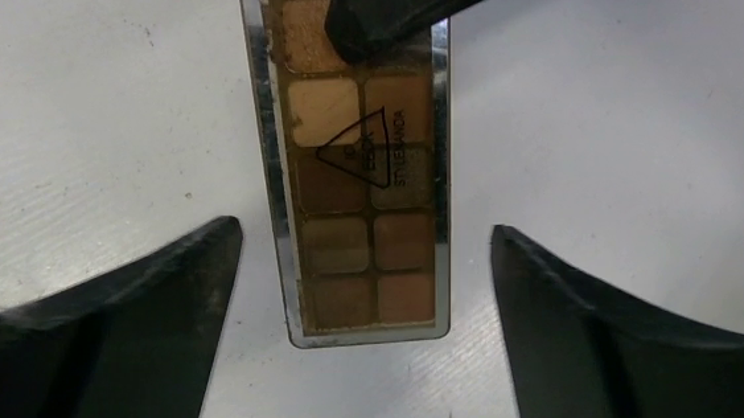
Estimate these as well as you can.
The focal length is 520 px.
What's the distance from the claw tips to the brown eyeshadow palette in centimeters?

3.0

